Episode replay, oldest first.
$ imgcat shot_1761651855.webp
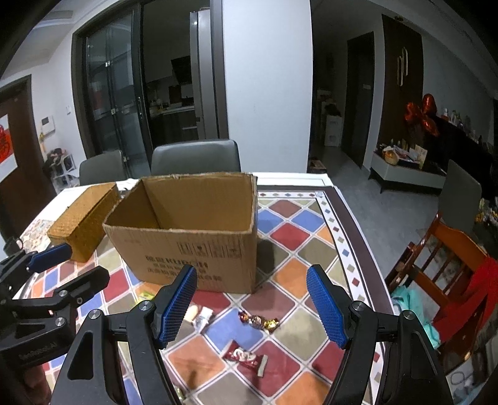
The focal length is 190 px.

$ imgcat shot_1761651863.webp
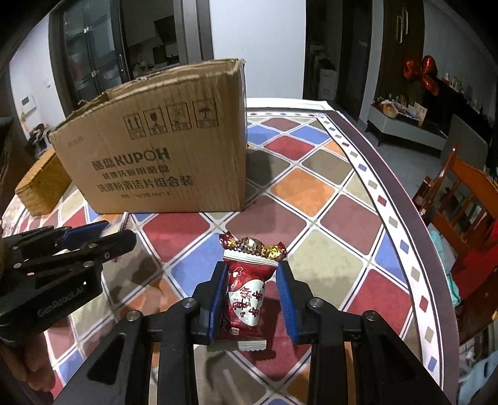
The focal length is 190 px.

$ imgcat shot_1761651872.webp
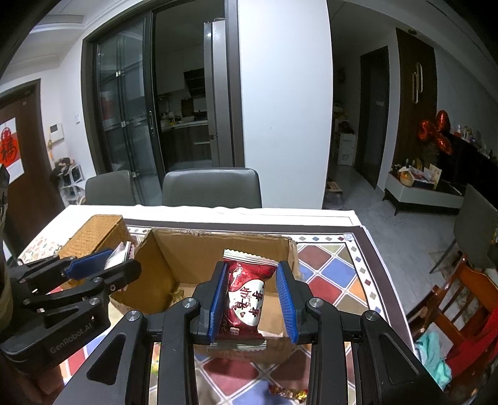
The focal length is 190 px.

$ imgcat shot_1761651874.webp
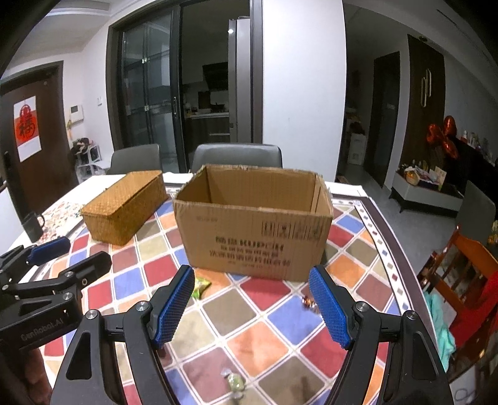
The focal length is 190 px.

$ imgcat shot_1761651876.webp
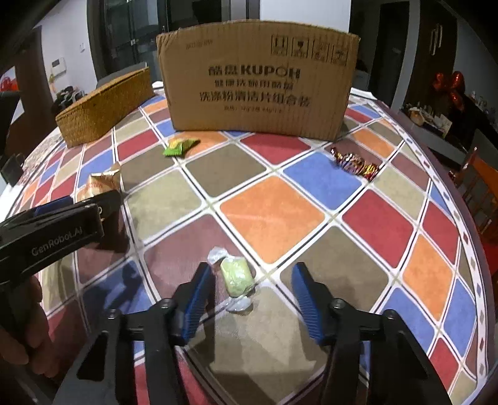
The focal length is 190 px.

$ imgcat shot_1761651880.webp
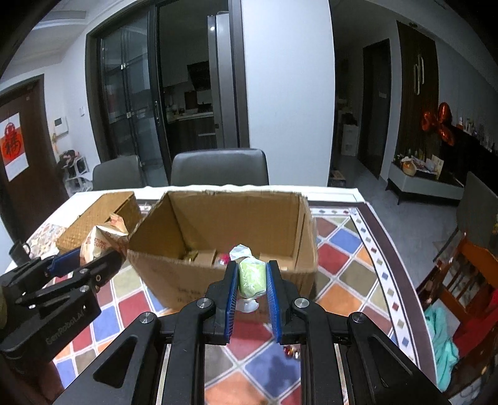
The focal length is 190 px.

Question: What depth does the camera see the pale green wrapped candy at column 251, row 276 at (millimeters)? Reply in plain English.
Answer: From the lens, the pale green wrapped candy at column 251, row 276 is about 111 millimetres away.

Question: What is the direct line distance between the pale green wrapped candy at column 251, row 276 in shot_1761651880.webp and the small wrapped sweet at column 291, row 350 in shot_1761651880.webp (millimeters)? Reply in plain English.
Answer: The small wrapped sweet at column 291, row 350 in shot_1761651880.webp lies at a distance from the pale green wrapped candy at column 251, row 276 in shot_1761651880.webp of about 189 millimetres.

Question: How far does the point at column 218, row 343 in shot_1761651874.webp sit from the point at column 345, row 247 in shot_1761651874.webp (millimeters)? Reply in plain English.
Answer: The 3D distance between the point at column 345, row 247 in shot_1761651874.webp and the point at column 218, row 343 in shot_1761651874.webp comes to 320 millimetres.

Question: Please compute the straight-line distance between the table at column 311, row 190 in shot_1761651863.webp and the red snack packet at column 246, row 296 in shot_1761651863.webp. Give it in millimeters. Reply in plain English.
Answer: The segment joining the table at column 311, row 190 in shot_1761651863.webp and the red snack packet at column 246, row 296 in shot_1761651863.webp has a length of 177 millimetres.

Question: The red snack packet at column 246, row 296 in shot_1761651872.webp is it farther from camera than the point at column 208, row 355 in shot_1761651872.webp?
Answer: no

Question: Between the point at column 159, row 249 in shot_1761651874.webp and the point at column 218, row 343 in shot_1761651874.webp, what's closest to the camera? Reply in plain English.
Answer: Of the point at column 159, row 249 in shot_1761651874.webp and the point at column 218, row 343 in shot_1761651874.webp, the one in front from the camera's view is the point at column 218, row 343 in shot_1761651874.webp.

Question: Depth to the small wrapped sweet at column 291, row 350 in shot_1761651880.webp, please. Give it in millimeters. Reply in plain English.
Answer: Measured from the camera, the small wrapped sweet at column 291, row 350 in shot_1761651880.webp is 212 millimetres away.

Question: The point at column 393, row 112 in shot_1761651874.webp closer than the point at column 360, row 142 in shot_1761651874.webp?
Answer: yes

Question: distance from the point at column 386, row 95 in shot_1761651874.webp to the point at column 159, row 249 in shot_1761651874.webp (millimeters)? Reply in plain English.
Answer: The segment joining the point at column 386, row 95 in shot_1761651874.webp and the point at column 159, row 249 in shot_1761651874.webp has a length of 3348 millimetres.

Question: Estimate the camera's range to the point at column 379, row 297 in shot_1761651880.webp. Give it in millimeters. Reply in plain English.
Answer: In camera coordinates, the point at column 379, row 297 in shot_1761651880.webp has a depth of 270 millimetres.

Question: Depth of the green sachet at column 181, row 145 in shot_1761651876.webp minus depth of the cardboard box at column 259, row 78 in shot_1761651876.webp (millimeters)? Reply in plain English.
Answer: The camera's distance to the green sachet at column 181, row 145 in shot_1761651876.webp is greater than its distance to the cardboard box at column 259, row 78 in shot_1761651876.webp by 26 millimetres.

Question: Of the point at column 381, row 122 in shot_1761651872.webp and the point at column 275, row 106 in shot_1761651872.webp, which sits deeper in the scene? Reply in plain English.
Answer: Looking at the point at column 381, row 122 in shot_1761651872.webp and the point at column 275, row 106 in shot_1761651872.webp, the one further back is the point at column 381, row 122 in shot_1761651872.webp.

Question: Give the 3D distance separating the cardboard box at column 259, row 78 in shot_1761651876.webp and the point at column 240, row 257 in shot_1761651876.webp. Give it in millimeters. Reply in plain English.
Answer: The distance from the cardboard box at column 259, row 78 in shot_1761651876.webp to the point at column 240, row 257 in shot_1761651876.webp is 185 millimetres.

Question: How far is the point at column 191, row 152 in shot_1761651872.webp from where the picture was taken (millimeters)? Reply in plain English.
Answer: The camera sees the point at column 191, row 152 in shot_1761651872.webp at a depth of 3230 millimetres.

